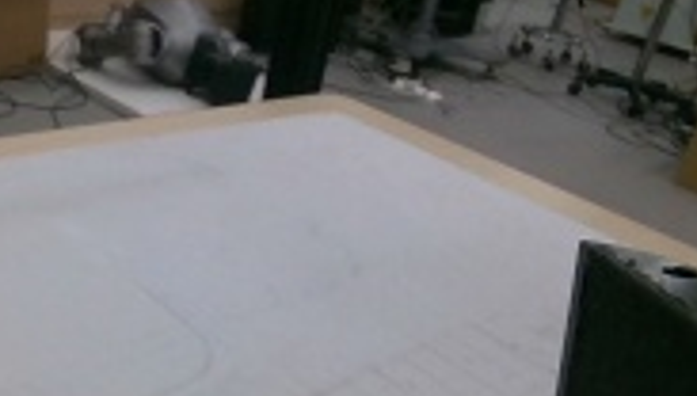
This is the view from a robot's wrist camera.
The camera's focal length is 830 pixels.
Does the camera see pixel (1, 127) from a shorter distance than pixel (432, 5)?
yes

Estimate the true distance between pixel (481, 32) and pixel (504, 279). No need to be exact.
Best guess: 4.2 m.

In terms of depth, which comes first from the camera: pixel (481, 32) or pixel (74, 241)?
Closer: pixel (74, 241)

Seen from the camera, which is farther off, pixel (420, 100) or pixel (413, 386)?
Pixel (420, 100), it's more distant.

